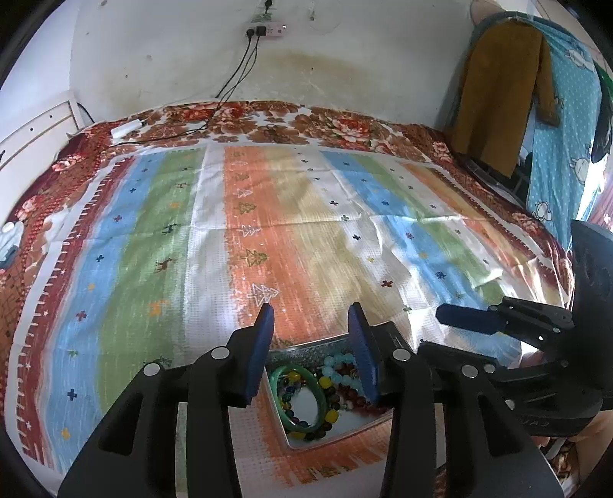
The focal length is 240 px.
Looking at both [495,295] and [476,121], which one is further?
[476,121]

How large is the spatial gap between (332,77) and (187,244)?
1036mm

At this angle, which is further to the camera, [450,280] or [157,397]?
[450,280]

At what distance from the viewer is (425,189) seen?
0.72 meters

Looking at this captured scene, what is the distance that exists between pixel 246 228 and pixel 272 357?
262 mm

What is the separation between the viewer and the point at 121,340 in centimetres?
20.0

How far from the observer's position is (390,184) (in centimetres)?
66.4

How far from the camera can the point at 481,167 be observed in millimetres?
984

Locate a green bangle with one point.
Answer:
[302,398]

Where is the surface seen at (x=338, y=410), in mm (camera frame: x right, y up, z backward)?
(29, -165, -206)

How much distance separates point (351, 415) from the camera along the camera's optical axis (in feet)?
0.67

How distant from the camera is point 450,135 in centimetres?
103.1

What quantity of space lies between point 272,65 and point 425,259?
99.8cm

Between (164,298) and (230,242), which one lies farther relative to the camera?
(230,242)

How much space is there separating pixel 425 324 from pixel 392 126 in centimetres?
111.2

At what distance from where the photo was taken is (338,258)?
387 millimetres

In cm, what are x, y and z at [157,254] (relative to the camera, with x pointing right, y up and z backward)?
(-23.9, -0.3, -31.2)

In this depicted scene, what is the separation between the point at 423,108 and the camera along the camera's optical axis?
1.09 meters
